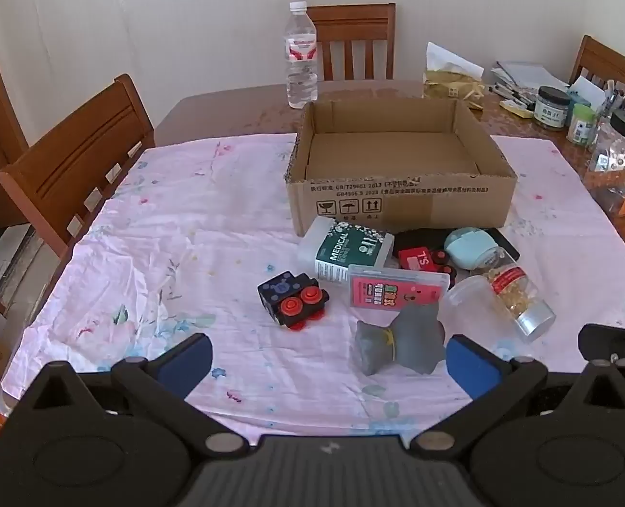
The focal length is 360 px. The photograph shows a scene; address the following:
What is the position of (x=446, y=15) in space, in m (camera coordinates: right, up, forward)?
(0.534, 0.972, 1.147)

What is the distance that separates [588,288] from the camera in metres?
0.313

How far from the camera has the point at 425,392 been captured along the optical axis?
26.7 centimetres

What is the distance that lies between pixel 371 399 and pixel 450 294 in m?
0.110

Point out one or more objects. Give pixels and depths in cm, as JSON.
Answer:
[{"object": "pink case", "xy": [394, 288], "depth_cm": 30.0}, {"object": "empty cardboard box", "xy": [401, 179], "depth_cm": 34.7}, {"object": "worktop", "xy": [218, 115], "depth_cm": 70.4}, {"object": "green-and-white box", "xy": [346, 249], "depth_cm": 33.3}, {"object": "red block", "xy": [414, 260], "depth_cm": 33.5}]

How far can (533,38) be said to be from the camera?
114.7 centimetres

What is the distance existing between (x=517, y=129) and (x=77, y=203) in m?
0.840

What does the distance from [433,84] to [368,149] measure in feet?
0.893

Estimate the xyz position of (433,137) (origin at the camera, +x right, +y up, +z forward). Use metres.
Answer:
(0.195, 0.189, 0.537)

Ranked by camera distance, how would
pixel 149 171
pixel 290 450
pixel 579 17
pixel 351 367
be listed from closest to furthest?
1. pixel 290 450
2. pixel 351 367
3. pixel 149 171
4. pixel 579 17

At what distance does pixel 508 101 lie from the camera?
0.663m

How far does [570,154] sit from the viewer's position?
1.689ft

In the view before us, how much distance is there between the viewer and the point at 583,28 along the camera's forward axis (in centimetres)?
104.4

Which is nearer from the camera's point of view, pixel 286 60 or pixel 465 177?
pixel 465 177

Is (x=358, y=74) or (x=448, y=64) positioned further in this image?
(x=358, y=74)

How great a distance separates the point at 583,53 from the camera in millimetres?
1047

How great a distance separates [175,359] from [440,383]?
23.4 centimetres

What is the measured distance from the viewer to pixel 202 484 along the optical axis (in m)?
0.047
